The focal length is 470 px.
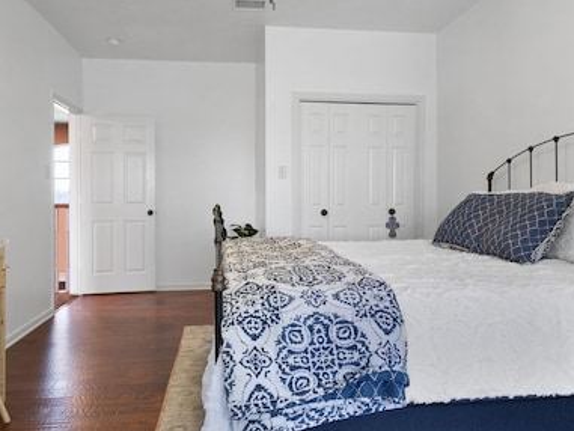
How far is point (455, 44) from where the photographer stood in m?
4.22

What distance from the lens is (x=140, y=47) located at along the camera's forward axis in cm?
499

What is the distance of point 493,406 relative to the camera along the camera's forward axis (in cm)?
167

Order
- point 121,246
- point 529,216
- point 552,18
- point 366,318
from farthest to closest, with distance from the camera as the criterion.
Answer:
point 121,246 > point 552,18 > point 529,216 > point 366,318

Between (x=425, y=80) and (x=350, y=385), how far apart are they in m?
3.81

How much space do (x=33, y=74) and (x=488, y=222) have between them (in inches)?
148

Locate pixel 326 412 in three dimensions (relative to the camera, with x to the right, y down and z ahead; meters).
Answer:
(0.12, 0.60, 1.49)

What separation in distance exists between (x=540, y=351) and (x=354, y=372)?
658 mm

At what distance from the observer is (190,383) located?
9.49ft

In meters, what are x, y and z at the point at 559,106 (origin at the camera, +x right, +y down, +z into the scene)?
(1.73, -0.70, 2.96)

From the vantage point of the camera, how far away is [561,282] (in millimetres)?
1766

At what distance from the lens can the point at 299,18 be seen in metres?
4.14

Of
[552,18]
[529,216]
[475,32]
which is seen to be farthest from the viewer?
[475,32]

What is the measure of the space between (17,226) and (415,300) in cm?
330

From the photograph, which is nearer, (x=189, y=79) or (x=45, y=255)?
(x=45, y=255)

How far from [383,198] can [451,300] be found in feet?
10.2

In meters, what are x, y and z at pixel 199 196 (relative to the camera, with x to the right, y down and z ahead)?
(-1.05, -0.24, 5.70)

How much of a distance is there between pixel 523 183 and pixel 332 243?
147 cm

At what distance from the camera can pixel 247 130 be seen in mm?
5720

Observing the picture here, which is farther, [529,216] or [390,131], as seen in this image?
[390,131]

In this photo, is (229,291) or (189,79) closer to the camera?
(229,291)

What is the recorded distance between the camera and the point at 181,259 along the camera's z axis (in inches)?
225

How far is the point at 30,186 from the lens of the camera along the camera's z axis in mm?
3979
